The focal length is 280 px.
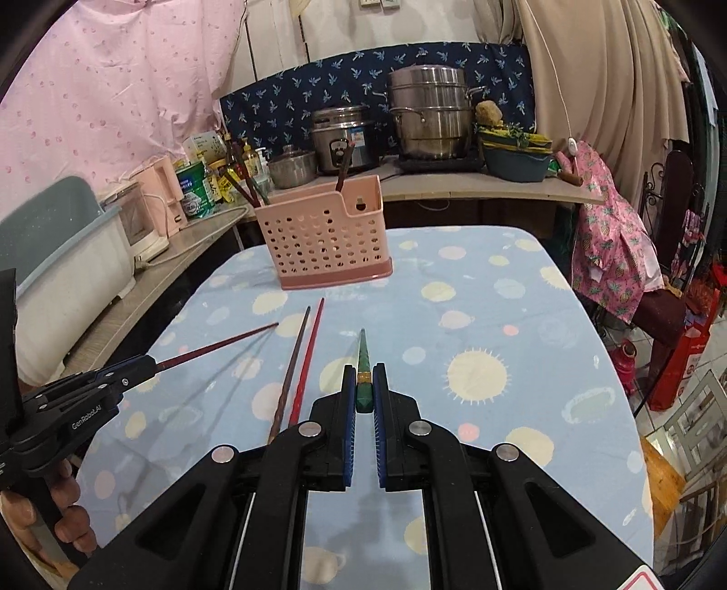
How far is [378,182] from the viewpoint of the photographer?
38.4cm

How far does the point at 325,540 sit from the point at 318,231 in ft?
1.213

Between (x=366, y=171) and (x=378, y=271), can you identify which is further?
(x=366, y=171)

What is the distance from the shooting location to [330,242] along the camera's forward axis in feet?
1.301

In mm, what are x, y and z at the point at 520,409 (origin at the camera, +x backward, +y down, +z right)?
(-218, 96, 143)

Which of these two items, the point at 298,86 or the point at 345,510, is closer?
the point at 345,510

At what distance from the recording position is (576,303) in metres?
0.307

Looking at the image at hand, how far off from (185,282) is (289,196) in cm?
45.5

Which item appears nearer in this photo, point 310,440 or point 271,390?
point 310,440

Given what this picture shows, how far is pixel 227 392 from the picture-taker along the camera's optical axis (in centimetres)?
29.3

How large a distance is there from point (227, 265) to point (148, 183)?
403 mm

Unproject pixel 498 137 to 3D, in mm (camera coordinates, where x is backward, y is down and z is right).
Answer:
(-630, -475, 376)

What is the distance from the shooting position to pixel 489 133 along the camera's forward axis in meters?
0.653

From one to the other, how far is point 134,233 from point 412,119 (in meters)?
0.947

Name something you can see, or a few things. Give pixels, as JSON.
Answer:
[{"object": "green chopstick", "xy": [363, 358]}]

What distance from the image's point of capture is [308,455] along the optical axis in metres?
0.069

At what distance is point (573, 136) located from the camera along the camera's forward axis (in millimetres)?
763

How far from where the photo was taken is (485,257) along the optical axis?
1.407 feet
